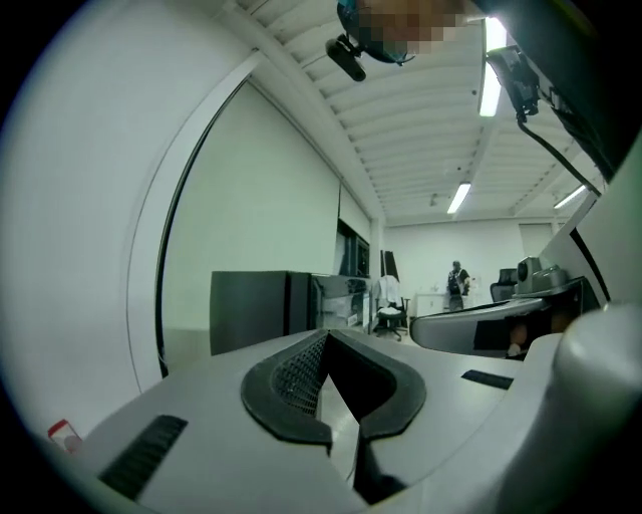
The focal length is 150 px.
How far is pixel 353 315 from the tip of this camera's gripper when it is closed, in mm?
298

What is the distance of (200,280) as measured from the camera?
2.154ft

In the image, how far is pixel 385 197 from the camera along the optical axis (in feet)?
10.780

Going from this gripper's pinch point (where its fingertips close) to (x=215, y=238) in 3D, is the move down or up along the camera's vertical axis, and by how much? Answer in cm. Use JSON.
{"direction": "up", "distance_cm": 15.7}

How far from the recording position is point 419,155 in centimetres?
191.4

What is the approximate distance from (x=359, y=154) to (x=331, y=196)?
94.0cm

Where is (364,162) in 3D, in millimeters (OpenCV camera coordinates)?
(703, -1616, 2292)

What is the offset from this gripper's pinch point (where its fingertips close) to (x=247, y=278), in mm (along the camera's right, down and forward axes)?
(-174, -6, 199)

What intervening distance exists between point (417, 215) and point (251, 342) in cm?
489.0

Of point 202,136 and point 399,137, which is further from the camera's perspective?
point 399,137

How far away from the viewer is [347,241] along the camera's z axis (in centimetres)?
300.9

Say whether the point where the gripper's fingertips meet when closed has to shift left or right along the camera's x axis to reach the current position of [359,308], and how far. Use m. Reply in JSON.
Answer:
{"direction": "right", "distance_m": 0.097}

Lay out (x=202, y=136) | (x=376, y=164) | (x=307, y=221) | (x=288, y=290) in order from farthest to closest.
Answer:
(x=376, y=164)
(x=307, y=221)
(x=202, y=136)
(x=288, y=290)

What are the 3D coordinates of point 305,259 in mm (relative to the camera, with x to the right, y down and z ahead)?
(-177, 27, 1493)

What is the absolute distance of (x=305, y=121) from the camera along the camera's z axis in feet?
4.365

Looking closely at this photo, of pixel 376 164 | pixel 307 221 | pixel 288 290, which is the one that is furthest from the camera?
pixel 376 164

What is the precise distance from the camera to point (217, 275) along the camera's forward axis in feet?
1.407

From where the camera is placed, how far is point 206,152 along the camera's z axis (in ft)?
2.116

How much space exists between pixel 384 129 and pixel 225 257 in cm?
236.2

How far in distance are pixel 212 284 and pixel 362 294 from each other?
49.8 centimetres

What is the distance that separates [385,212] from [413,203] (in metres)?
0.843

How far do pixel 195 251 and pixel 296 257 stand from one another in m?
0.834

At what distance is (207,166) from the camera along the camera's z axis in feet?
2.183

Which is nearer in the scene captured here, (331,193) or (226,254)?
(226,254)

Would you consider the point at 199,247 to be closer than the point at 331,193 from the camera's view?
Yes

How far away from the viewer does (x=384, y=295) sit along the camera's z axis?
3103mm

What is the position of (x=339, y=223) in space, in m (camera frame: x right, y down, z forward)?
(0.263, -0.543, 2.411)
